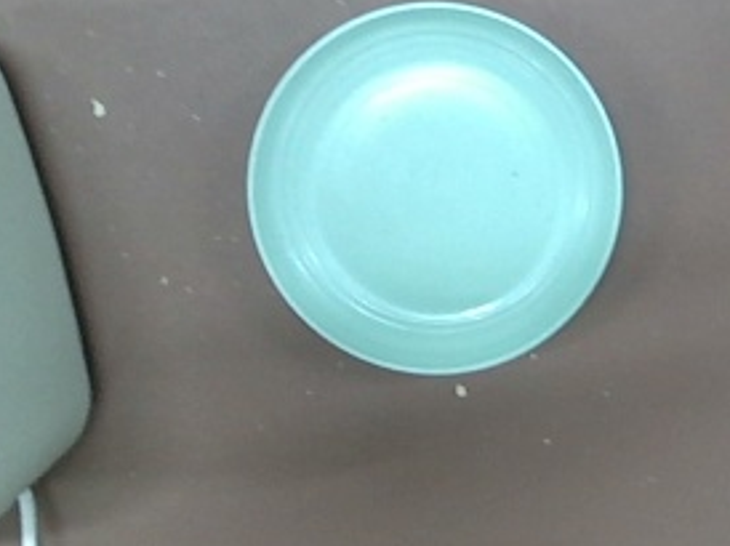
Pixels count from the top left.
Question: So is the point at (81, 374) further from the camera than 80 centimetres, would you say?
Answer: No.

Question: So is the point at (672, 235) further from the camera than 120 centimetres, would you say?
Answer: No.

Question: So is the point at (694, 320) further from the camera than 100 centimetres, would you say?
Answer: No.

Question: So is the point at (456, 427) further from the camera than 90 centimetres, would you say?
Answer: No.

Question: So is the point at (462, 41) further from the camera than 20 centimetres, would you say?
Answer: Yes.

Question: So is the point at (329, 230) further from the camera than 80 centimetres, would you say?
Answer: No.

